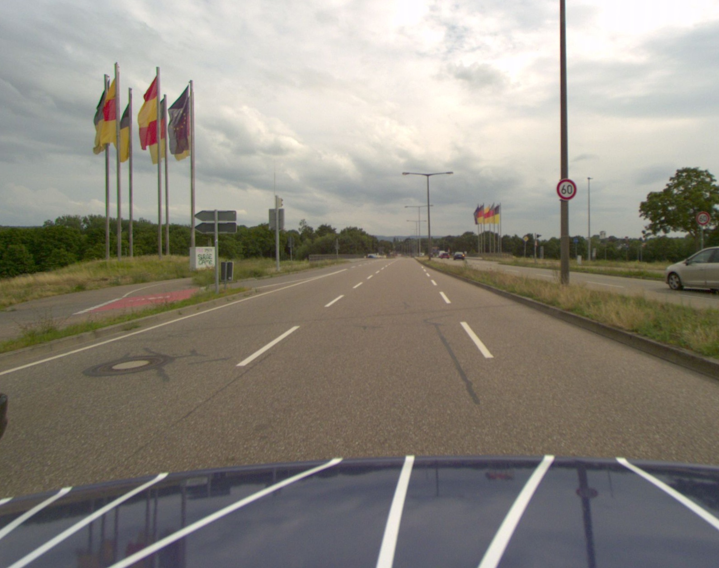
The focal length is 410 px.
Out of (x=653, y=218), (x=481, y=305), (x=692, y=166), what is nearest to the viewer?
(x=481, y=305)

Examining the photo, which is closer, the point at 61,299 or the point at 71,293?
the point at 61,299

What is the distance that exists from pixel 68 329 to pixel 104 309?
6978 mm

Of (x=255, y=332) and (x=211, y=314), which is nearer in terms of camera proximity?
(x=255, y=332)

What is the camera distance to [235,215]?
16.1m

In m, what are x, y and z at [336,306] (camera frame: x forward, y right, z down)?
(12.88, -0.61, 0.64)

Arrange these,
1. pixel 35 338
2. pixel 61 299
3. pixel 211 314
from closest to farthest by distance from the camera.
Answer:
pixel 35 338 < pixel 211 314 < pixel 61 299

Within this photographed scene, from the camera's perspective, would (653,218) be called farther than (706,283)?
Yes

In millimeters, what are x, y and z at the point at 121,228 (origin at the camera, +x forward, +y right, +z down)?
(42158, -22325, -5483)

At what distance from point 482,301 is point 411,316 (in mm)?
2441

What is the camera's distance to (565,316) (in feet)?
26.2

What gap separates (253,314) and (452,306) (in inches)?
215

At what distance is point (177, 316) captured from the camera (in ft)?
39.0

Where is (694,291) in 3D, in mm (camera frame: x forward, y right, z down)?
(12944, 11620, 290)

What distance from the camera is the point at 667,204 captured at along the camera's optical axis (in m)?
38.4

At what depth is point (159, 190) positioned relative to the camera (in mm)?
41940

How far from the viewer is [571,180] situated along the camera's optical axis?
1033 cm

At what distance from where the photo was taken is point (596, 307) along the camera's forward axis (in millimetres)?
7705

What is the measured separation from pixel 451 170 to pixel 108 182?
3518cm

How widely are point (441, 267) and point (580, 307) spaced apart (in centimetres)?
1946

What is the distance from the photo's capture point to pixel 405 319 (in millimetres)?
9900

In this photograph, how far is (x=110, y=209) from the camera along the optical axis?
146 feet

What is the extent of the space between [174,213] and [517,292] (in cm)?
4793
